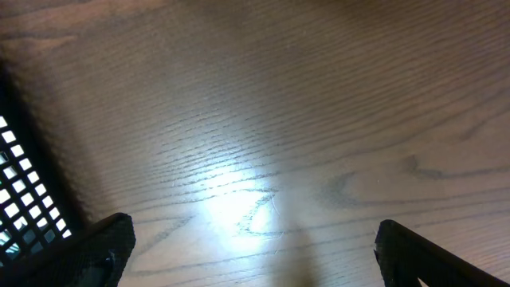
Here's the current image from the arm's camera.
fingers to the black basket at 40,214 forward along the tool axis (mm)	95
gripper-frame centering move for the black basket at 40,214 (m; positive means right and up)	-0.176, -0.071
